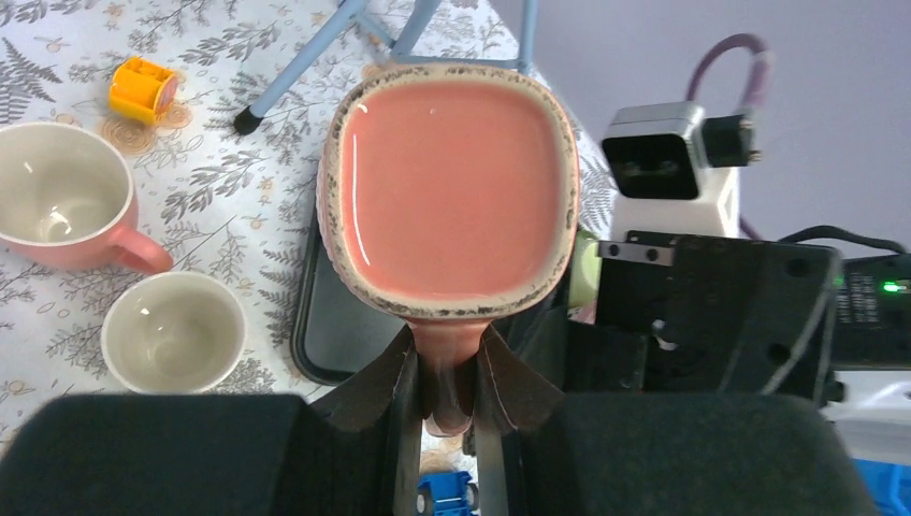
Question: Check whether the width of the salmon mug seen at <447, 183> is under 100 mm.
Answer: Yes.

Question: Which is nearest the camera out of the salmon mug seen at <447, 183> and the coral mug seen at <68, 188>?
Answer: The salmon mug.

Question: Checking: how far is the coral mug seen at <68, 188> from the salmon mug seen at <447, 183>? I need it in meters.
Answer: 0.395 m.

